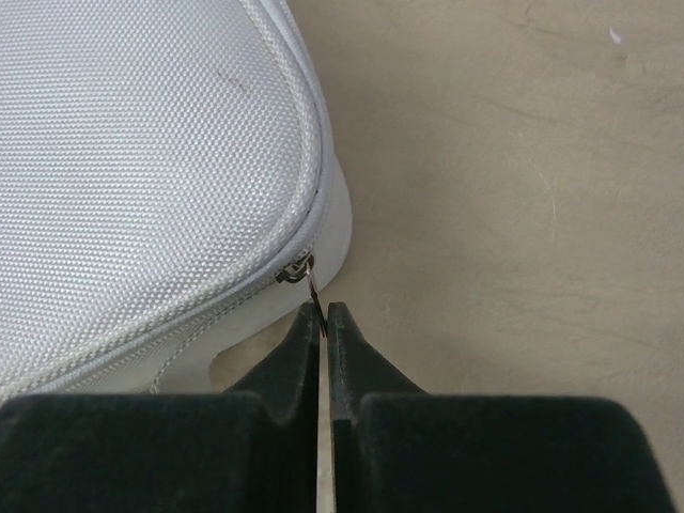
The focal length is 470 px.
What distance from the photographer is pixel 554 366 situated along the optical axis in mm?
186

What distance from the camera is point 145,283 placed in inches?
4.38

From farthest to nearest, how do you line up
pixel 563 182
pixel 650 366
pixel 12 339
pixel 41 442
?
1. pixel 563 182
2. pixel 650 366
3. pixel 12 339
4. pixel 41 442

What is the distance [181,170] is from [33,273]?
0.153ft

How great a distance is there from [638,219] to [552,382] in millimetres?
78

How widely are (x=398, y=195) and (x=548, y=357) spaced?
0.092m

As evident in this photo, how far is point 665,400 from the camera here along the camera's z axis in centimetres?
17.9

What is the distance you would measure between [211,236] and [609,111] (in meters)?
0.189

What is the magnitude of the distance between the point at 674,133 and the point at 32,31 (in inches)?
9.71

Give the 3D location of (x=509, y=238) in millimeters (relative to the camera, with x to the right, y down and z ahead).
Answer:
(71, -7, 200)

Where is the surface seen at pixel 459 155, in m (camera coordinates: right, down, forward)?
(0.053, -0.045, 0.211)

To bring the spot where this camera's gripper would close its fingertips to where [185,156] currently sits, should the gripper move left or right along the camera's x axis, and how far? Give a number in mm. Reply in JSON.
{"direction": "left", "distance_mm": 35}

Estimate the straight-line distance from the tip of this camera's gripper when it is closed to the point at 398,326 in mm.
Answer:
56

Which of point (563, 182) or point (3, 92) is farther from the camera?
point (563, 182)

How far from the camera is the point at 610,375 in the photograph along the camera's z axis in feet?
0.601

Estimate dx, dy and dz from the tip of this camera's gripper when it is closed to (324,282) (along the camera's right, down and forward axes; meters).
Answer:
(-0.002, -0.007, 0.046)

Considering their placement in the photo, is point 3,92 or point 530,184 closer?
point 3,92

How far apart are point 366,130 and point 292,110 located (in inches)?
4.10

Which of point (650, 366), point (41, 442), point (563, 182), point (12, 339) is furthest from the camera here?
point (563, 182)

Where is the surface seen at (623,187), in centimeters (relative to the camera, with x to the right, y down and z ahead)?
(12.0, -2.9, 20.0)

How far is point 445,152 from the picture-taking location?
212 mm

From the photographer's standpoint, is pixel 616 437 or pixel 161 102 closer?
pixel 616 437

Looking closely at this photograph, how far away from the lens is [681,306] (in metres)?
0.186

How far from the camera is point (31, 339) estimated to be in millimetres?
112

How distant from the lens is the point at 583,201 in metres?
0.200

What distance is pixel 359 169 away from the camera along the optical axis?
215 millimetres

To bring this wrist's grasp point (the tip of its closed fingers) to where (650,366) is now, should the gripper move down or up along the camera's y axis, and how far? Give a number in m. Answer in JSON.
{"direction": "down", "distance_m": 0.025}
